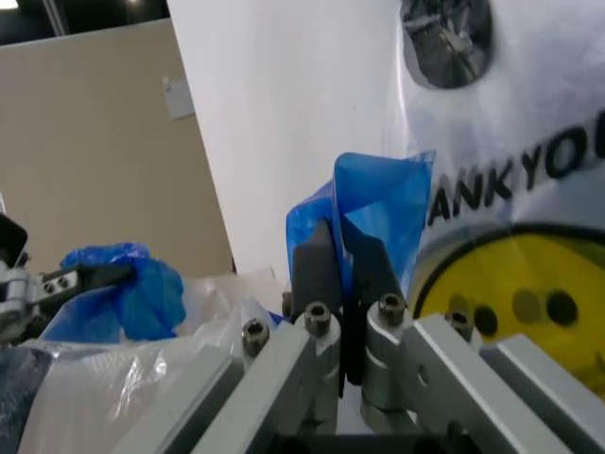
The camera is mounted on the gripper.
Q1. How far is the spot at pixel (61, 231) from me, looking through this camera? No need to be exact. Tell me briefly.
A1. Its depth is about 74 in.

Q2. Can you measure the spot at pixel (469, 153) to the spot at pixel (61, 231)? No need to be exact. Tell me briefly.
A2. I'd say 91 in.

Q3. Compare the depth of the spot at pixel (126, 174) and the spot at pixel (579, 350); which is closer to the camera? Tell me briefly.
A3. Pretty sure it's the spot at pixel (579, 350).

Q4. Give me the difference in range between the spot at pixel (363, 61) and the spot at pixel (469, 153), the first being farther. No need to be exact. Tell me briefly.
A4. Close to 4 in.

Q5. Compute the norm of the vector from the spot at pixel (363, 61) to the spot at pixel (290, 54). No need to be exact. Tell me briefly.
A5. It comes to 6 in.

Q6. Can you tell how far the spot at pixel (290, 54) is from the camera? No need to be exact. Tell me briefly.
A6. It's about 16 in away.

